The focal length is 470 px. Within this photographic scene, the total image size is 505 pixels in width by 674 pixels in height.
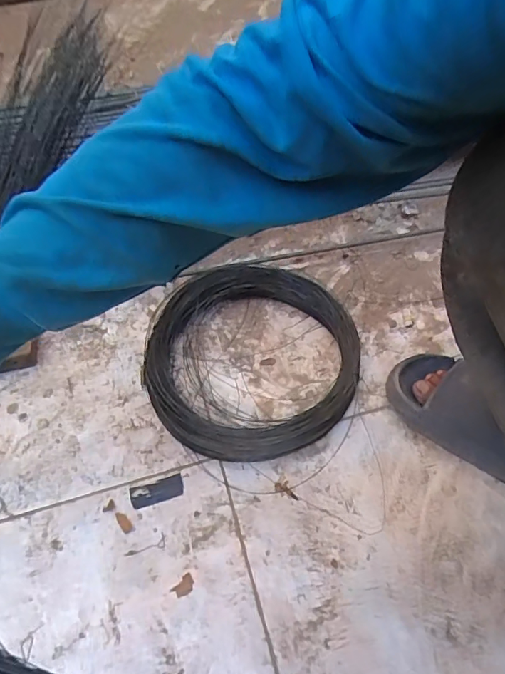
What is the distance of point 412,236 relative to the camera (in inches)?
31.77

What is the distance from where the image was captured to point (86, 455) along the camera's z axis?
617mm

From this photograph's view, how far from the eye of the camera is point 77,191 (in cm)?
25.9

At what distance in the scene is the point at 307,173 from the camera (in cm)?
28.1

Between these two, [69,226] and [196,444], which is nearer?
[69,226]

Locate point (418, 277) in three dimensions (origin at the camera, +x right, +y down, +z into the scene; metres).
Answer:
(0.271, -0.098, 0.771)

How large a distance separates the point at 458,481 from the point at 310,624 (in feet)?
0.796

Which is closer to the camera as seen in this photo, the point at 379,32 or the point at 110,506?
the point at 379,32

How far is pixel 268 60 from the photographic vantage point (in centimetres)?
24.5

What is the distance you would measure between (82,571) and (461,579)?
42.5 cm

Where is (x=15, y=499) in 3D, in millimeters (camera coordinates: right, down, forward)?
(-302, 207, 588)

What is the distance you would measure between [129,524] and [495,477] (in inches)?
17.55

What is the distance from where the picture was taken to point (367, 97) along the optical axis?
230 millimetres

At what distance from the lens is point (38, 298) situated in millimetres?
260

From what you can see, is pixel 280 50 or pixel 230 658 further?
pixel 230 658

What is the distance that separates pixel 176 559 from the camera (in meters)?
0.542

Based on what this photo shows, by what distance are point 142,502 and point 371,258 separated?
52.5cm

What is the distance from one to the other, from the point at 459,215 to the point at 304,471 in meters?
0.386

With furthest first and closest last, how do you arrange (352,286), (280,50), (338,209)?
1. (352,286)
2. (338,209)
3. (280,50)

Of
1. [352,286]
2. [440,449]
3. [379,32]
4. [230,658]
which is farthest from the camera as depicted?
[352,286]

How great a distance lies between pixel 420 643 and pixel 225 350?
0.420 meters

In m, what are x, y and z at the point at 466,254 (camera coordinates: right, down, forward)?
(0.138, -0.053, 0.306)

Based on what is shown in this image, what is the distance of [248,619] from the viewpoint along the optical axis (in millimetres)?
507
